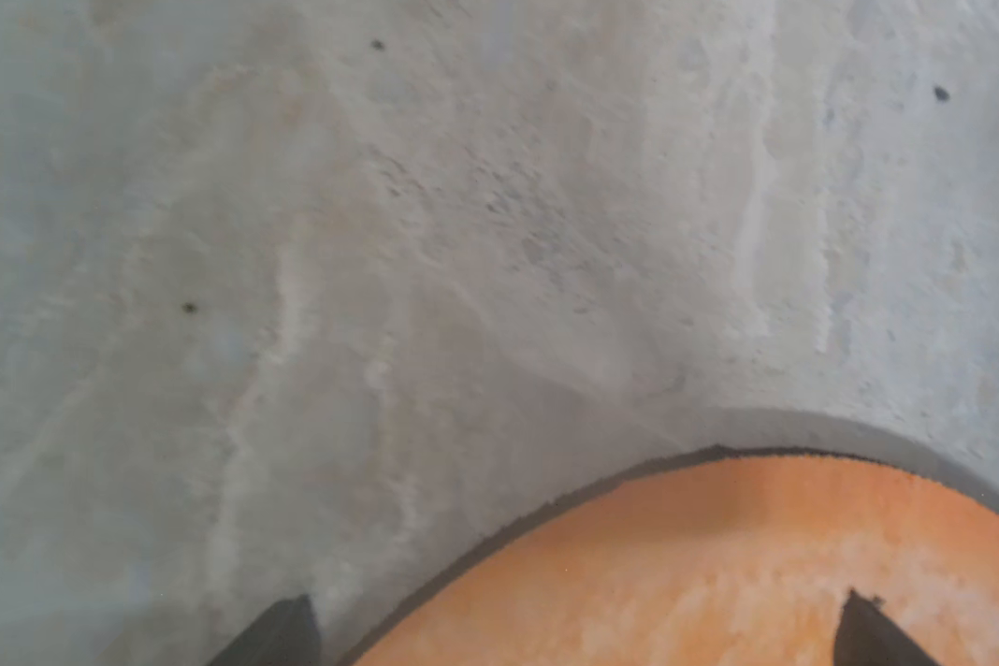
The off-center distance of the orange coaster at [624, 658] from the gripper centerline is 6 millimeters to the right.
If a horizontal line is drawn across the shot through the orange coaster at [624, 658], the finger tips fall above it.
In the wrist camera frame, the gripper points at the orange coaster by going down.
